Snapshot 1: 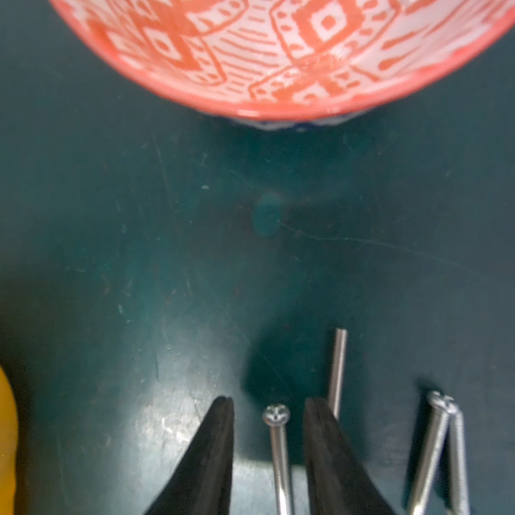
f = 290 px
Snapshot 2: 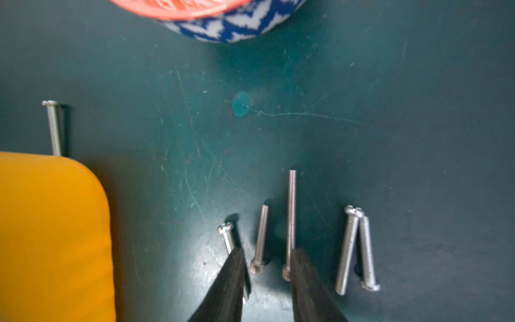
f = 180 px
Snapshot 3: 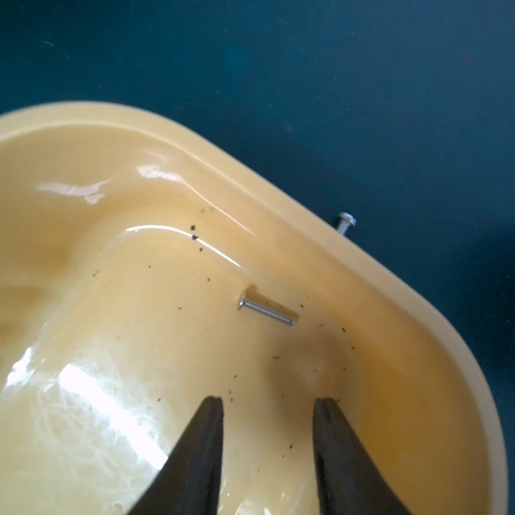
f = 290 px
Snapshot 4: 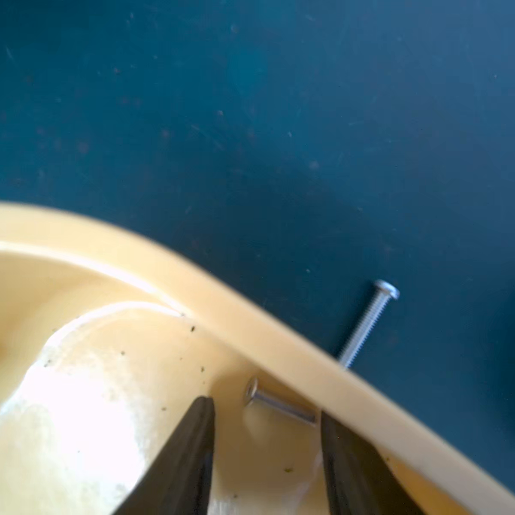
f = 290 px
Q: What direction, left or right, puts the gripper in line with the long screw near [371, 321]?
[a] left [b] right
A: b
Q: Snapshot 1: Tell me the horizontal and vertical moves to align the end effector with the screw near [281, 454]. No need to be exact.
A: 7 millimetres to the right / 20 millimetres down.
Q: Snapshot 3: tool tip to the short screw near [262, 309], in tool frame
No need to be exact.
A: 0 millimetres to the right / 5 millimetres up / 48 millimetres forward.
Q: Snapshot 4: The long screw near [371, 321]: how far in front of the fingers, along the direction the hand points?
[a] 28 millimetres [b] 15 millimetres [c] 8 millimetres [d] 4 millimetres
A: a
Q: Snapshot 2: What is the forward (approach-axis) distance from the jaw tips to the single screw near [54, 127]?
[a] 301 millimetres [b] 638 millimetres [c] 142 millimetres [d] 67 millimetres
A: d
